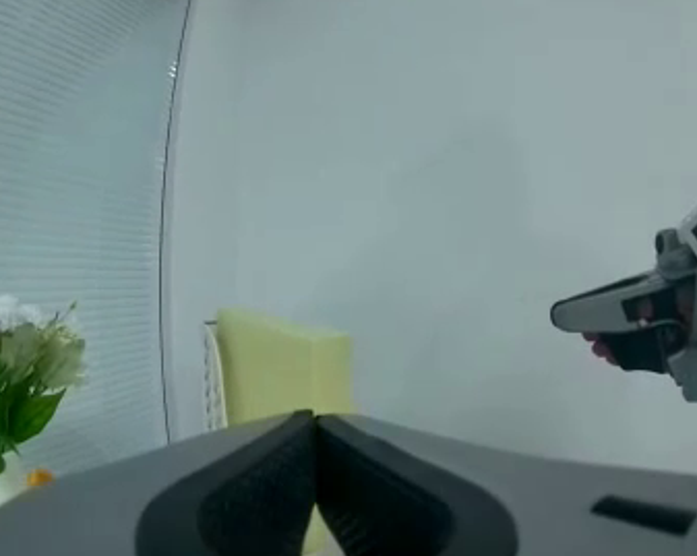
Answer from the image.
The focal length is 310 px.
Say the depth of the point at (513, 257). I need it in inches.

28.1 inches

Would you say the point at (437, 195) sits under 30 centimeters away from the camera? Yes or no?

no

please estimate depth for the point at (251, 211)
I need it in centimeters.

100.2 centimeters

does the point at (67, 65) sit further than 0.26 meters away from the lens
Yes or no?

yes

